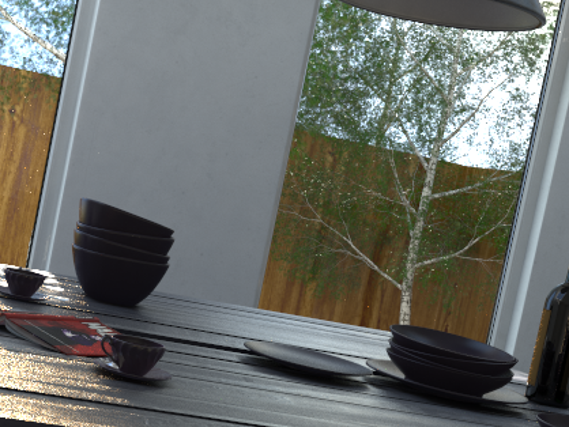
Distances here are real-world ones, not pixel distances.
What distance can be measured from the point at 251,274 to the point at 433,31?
1.04 meters

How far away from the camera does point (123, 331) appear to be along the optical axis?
2.16m

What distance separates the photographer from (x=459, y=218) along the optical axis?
4253 mm

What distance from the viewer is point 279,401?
71.3 inches

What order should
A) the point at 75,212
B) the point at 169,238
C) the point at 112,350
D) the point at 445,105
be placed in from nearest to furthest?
the point at 112,350, the point at 169,238, the point at 75,212, the point at 445,105

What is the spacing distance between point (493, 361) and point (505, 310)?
2184mm

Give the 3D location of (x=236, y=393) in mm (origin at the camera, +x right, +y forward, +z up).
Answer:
(-75, 1785, -269)

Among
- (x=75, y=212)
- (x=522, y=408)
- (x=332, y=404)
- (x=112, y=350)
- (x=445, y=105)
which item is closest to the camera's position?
(x=112, y=350)

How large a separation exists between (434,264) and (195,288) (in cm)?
90

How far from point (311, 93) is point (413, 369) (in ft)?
6.28

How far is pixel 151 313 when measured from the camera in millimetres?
2504

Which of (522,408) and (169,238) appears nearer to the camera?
(522,408)

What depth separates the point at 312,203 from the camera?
4.03 meters

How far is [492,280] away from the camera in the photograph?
433 cm

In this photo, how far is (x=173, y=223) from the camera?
12.4 ft

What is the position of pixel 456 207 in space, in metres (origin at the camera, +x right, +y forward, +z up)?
(0.58, 4.25, 0.02)

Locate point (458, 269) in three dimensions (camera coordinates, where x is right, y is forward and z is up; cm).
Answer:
(58, 427, -20)

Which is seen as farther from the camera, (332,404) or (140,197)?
(140,197)

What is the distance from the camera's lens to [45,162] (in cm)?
368

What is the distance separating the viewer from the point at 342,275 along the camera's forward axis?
4.10 meters

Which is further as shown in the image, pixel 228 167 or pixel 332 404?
pixel 228 167

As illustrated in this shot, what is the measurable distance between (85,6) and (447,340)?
1792 mm

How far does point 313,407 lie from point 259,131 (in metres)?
2.10
